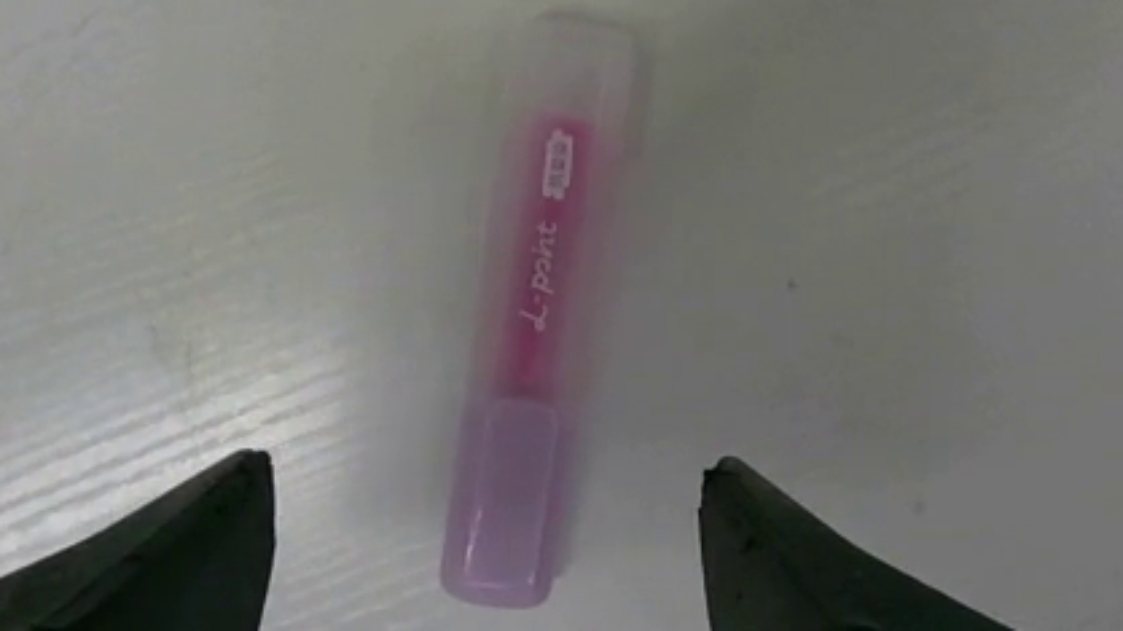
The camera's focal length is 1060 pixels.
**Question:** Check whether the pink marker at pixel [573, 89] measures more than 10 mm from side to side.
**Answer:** yes

